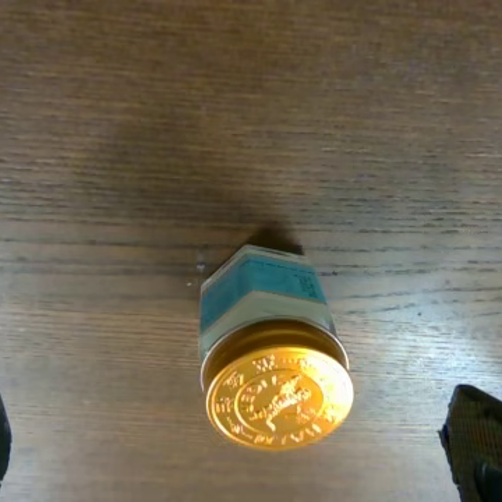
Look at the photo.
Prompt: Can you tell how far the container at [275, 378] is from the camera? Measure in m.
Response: It's about 0.112 meters away.

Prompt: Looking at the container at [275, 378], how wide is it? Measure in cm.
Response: The container at [275, 378]: about 3.6 centimeters.

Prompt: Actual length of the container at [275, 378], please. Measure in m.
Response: Looks like 0.061 meters.

